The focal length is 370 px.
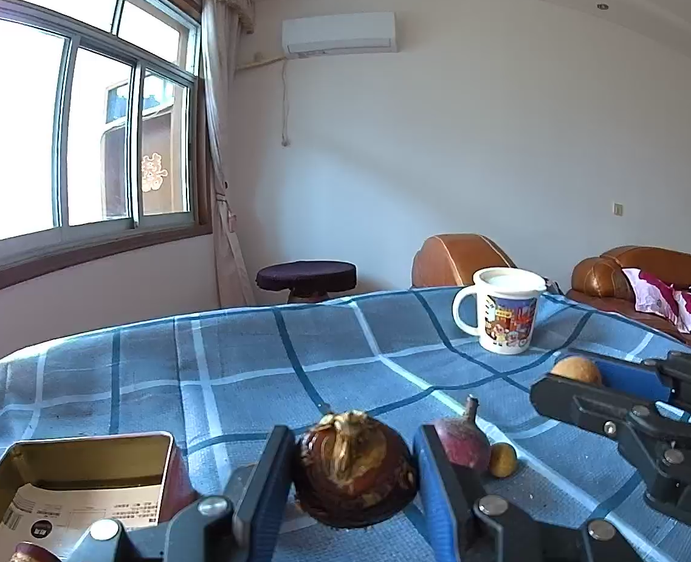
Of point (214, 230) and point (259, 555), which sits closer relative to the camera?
point (259, 555)

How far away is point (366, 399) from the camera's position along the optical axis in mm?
343

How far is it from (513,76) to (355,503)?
2894mm

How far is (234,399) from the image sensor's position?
1.096 ft

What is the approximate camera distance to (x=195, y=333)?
1.342 feet

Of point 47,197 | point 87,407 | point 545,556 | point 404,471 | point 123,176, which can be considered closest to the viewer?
point 545,556

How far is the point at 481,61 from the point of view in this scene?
2211 millimetres

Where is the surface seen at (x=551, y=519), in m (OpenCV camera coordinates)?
(0.133, 0.146, 0.173)

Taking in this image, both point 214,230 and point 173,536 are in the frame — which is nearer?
point 173,536

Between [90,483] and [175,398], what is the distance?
0.437 feet

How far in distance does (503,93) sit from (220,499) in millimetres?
2824

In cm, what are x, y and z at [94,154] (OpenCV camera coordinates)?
(-112.8, -62.5, 134.6)

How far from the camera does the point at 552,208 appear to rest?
2.341 metres

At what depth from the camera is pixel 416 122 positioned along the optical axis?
235.6 centimetres

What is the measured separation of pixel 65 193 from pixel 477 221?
2374 mm

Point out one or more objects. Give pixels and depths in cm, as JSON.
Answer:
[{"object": "gold tin", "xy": [48, 454], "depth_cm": 18.5}, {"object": "dark mangosteen", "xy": [356, 477], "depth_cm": 9.2}]

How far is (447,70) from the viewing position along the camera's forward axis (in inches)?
88.88

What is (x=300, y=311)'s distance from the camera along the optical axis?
1.538ft
